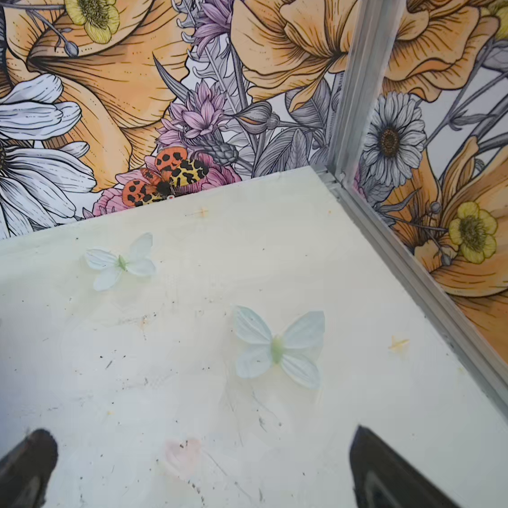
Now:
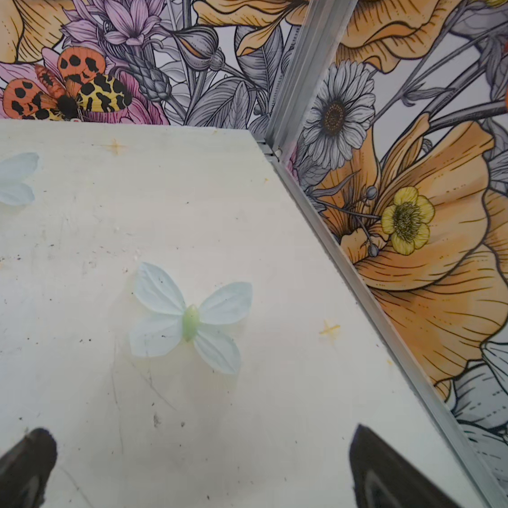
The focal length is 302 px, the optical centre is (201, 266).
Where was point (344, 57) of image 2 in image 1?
[390, 89]
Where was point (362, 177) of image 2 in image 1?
[424, 194]
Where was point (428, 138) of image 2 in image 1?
[479, 158]
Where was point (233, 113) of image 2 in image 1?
[294, 154]
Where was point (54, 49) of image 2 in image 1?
[151, 155]
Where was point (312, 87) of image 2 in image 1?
[365, 115]
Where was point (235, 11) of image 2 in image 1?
[282, 83]
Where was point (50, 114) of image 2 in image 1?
[152, 196]
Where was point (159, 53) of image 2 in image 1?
[225, 132]
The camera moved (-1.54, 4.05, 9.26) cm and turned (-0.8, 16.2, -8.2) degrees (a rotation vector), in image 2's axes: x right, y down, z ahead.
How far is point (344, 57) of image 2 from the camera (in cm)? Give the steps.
Match in image 1: (390, 89)
Lens distortion: small, but non-square pixels can throw off triangulation
Depth by eye ~ 37.1 cm
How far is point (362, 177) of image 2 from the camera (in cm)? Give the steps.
Match in image 1: (424, 194)
Lens distortion: small, but non-square pixels can throw off triangulation
Depth by eye ~ 36.6 cm
